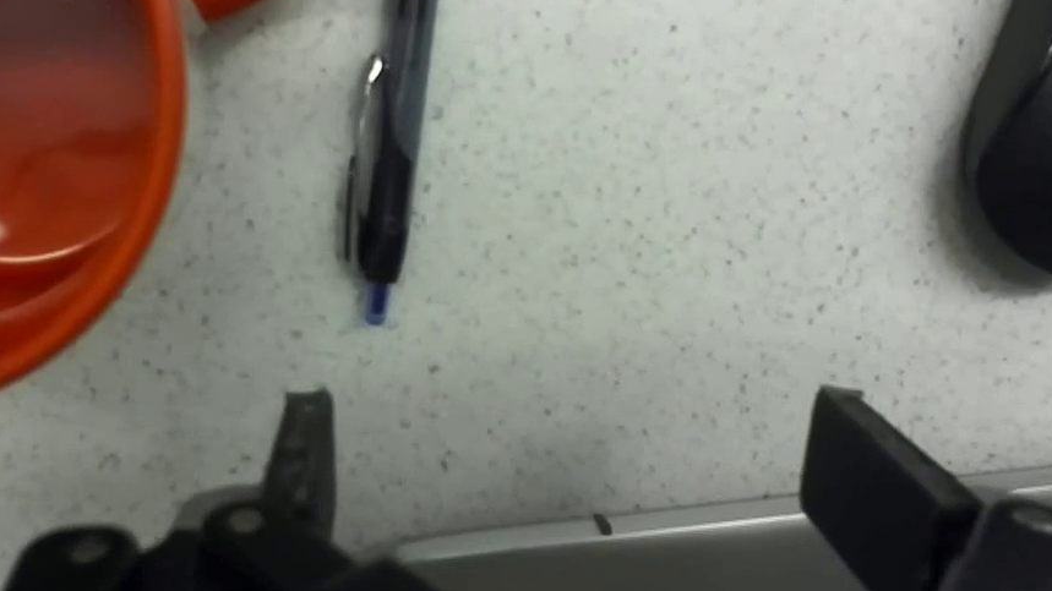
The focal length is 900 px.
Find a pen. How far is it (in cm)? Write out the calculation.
Location: (381, 176)
Edge pixels: (364, 92), (423, 100)
Span in the image = sqrt((423 - 364)**2 + (100 - 92)**2) = 60 px
Actual span ~ 1.4 cm
Depth = focal length * actual span / span in the image = 900 * 1.4 / 60 = 21.0 cm
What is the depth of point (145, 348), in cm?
20.7
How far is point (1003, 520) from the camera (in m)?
0.12
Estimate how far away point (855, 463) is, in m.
0.14
